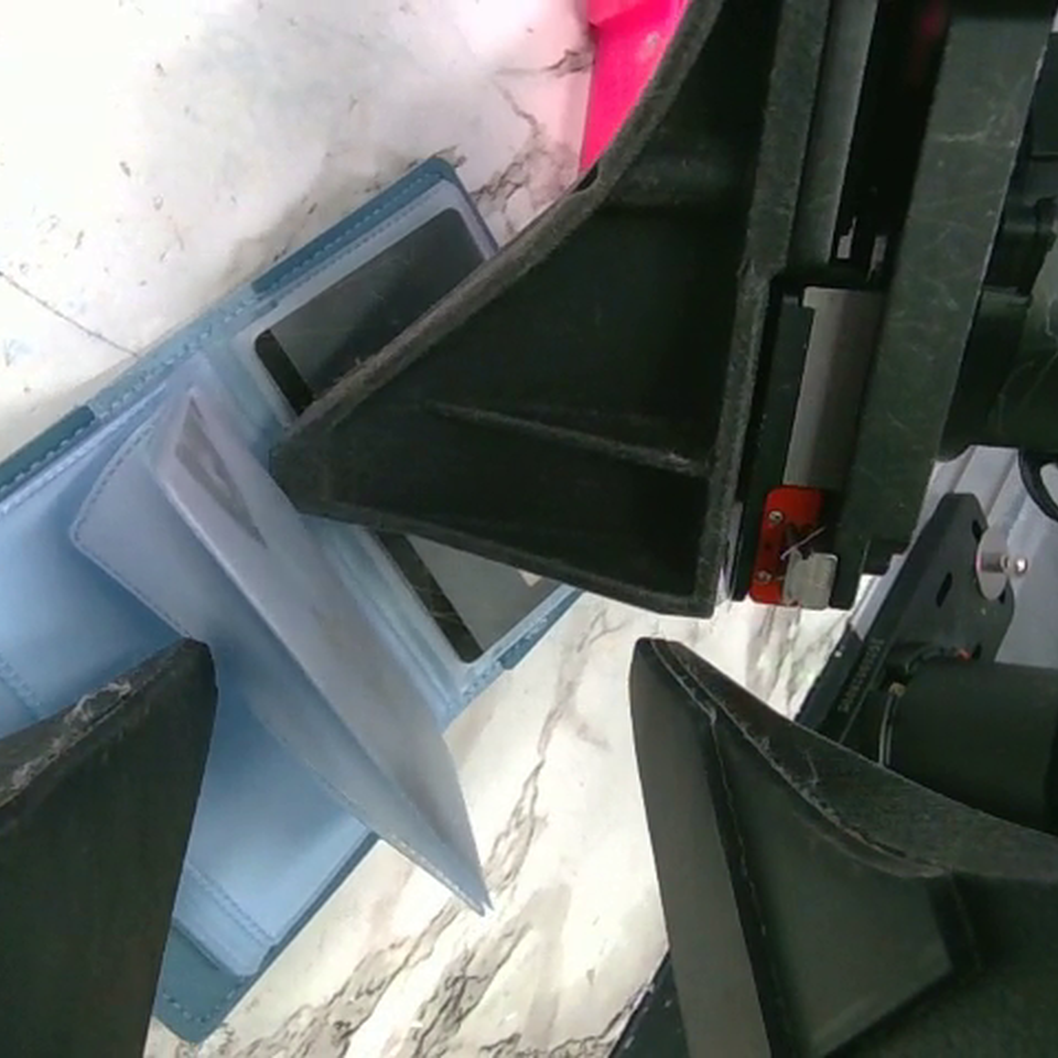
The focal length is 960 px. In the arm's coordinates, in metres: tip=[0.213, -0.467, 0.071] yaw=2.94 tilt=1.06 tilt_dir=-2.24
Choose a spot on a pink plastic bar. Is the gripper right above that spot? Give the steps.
Pink plastic bar: pixel (622, 45)
Spot straight below the gripper: (263, 639)
Gap right in the image ≈ 0.090 m
Gap up in the image ≈ 0.145 m
Image right, in the arm's axes = (cos(yaw), sin(yaw)) = (cos(2.94), sin(2.94)) = (-0.980, 0.200)
Image up, in the arm's axes = (-sin(yaw), cos(yaw)) = (-0.200, -0.980)
Move = gap right × image right + gap up × image up = 0.090 × (-0.980, 0.200) + 0.145 × (-0.200, -0.980) = (-0.117, -0.124) m
New position = tip + move = (0.213, -0.467) + (-0.117, -0.124) = (0.096, -0.591) m
Distance to move = √((-0.117)² + (-0.124)²) = 0.170 m
Lined up (within 0.02 m)? 0.170 ≥ 0.02, so no
